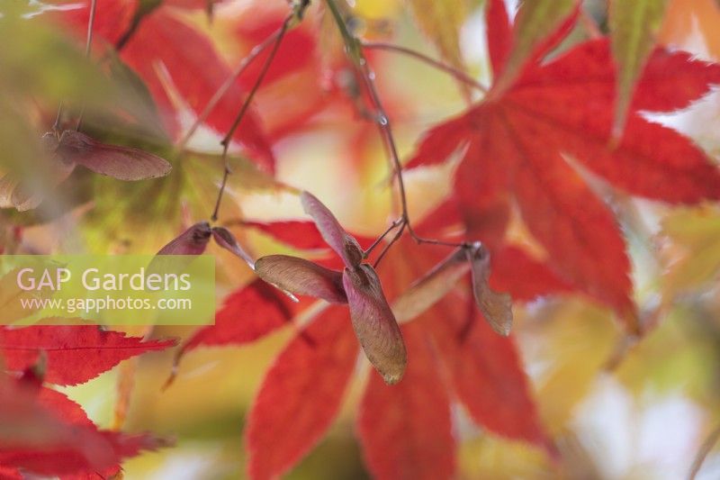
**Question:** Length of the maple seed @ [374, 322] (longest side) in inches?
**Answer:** 0.6 in

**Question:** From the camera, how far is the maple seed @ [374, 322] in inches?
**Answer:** 5.9 in

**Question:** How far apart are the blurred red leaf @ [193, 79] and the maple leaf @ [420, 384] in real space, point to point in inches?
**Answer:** 2.6 in

